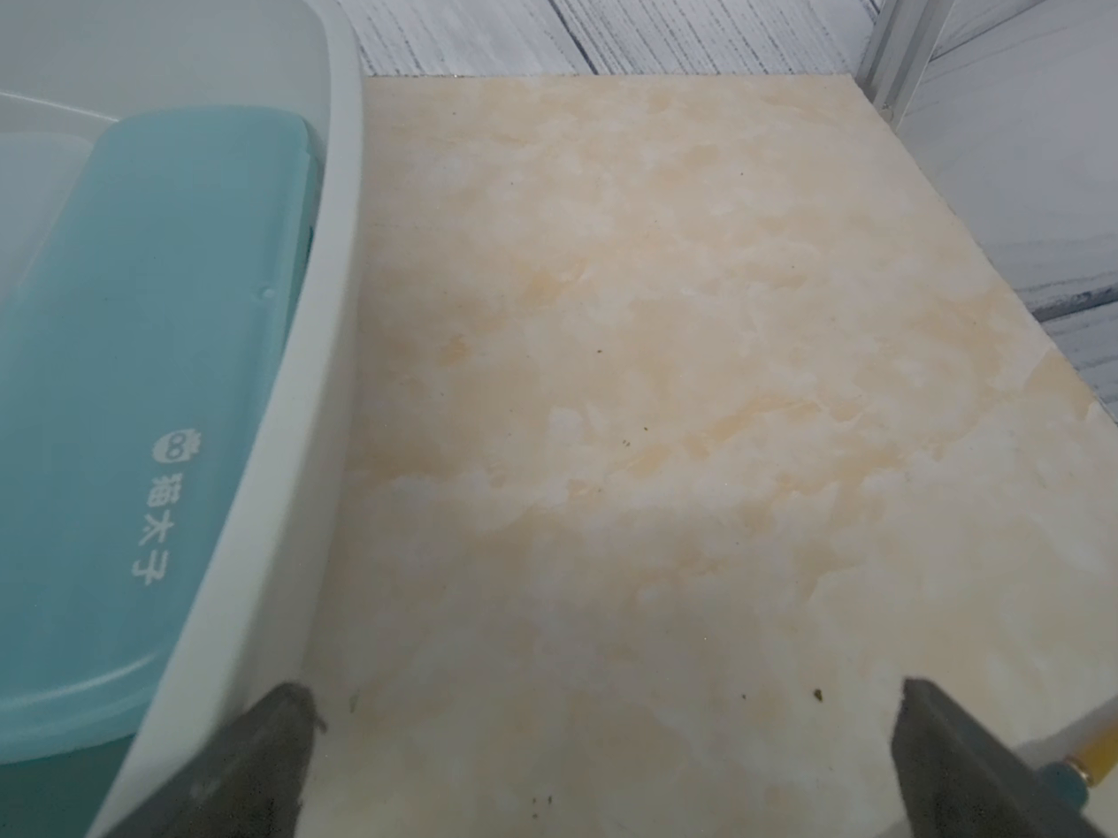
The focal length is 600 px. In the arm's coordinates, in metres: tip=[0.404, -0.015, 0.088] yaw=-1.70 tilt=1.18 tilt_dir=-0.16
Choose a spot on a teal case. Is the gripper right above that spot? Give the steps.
Teal case: pixel (71, 435)
Where the gripper would land: (588, 764)
Offset right in the picture: about -0.132 m
Offset up in the picture: about 0.054 m
Picture right, in the arm's axes = (cos(yaw), sin(yaw)) = (cos(-1.70), sin(-1.70)) = (-0.129, -0.992)
Picture up, in the arm's axes = (-sin(yaw), cos(yaw)) = (0.992, -0.129)
Move = offset right * picture right + offset up * picture up = -0.132 * (-0.129, -0.992) + 0.054 * (0.992, -0.129) = (0.071, 0.124) m
Goal = tip + move = (0.404, -0.015) + (0.071, 0.124) = (0.475, 0.109) m
Length of the move = sqrt(0.071^2 + 0.124^2) = 0.143 m
Lined up (within 0.02 m)? 0.143 >= 0.02, so no
